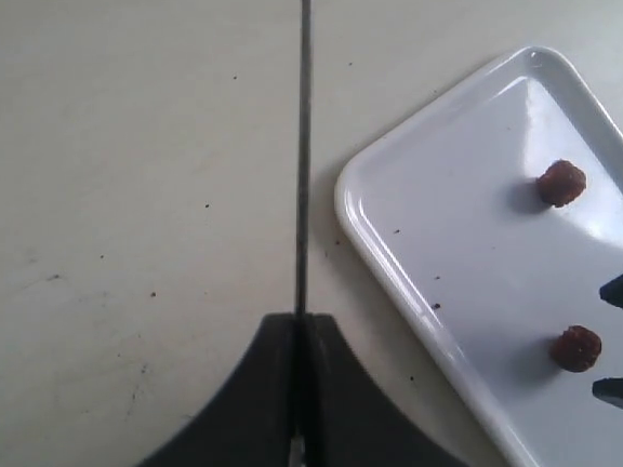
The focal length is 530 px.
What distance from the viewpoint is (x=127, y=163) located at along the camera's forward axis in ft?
0.871

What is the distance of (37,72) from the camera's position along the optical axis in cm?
26.0

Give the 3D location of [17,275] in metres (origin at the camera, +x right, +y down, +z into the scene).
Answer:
(-0.135, 0.019, 0.244)

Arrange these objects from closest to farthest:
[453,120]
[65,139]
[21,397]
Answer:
[21,397] < [65,139] < [453,120]

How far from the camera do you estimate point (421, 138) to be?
0.315 m

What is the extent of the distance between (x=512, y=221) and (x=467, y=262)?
4.1 centimetres

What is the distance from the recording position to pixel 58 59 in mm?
264

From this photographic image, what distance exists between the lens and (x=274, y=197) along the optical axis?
28.5cm

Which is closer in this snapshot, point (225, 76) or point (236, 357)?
point (236, 357)

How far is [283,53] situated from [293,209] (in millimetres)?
91

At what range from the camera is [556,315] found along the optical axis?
322mm

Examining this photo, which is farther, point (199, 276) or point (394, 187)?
point (394, 187)

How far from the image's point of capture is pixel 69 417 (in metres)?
0.242

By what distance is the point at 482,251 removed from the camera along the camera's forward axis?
315mm

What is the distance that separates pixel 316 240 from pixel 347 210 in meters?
0.024

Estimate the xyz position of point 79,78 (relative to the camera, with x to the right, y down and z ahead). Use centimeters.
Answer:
(-11.8, -7.9, 26.6)

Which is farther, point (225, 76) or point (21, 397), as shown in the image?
point (225, 76)

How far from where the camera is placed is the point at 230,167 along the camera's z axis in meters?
0.281

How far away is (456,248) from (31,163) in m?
0.229

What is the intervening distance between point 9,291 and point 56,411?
58 mm

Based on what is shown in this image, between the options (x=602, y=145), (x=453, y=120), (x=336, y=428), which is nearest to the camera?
(x=336, y=428)

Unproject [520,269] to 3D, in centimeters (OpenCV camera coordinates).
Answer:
(12.3, 2.1, 32.0)

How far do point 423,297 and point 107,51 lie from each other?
21.4 cm
